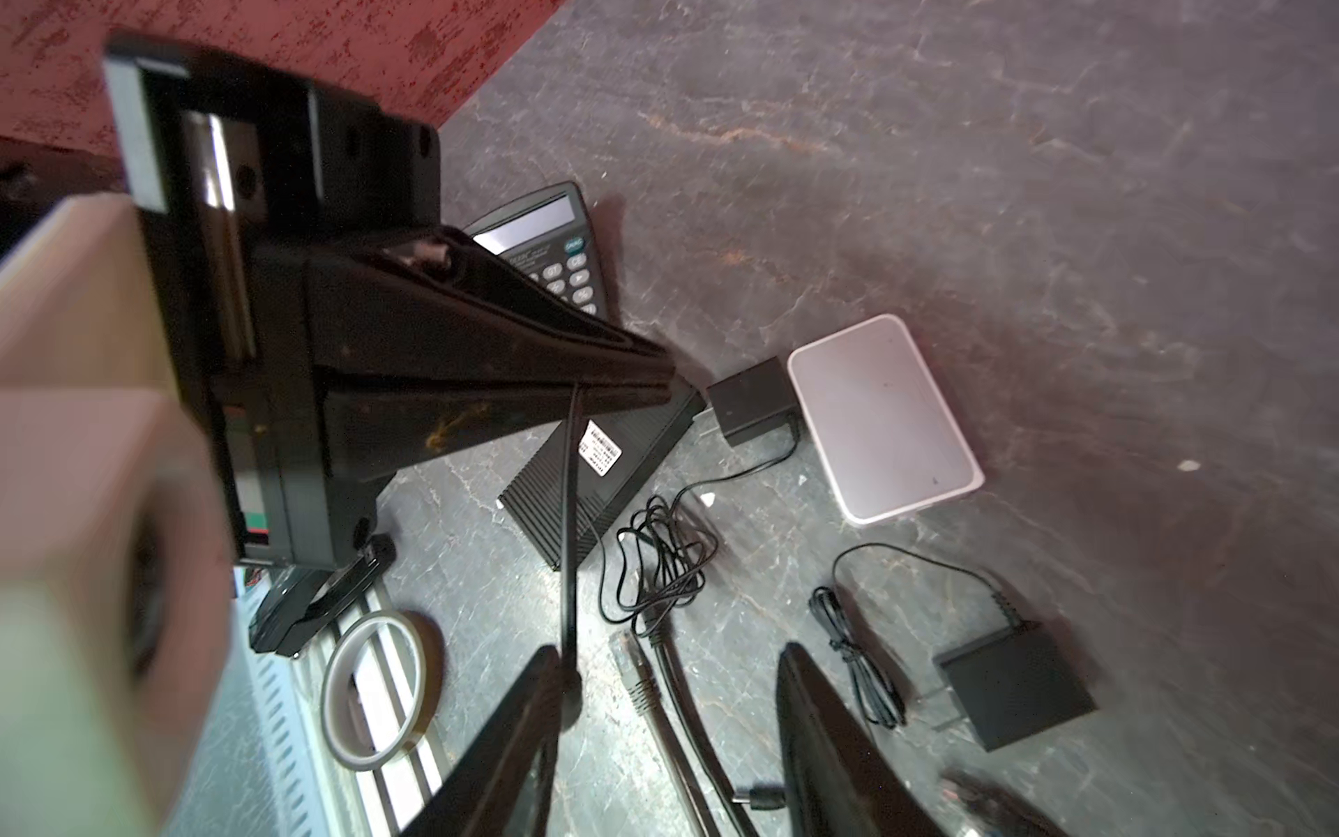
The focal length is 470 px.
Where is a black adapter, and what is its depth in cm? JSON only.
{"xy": [755, 402], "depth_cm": 28.5}
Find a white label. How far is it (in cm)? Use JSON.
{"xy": [597, 448], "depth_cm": 31.1}
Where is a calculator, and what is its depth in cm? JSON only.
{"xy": [537, 231], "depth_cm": 38.4}
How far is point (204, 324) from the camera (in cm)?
9.0
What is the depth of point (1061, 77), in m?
0.31
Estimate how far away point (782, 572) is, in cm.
27.5
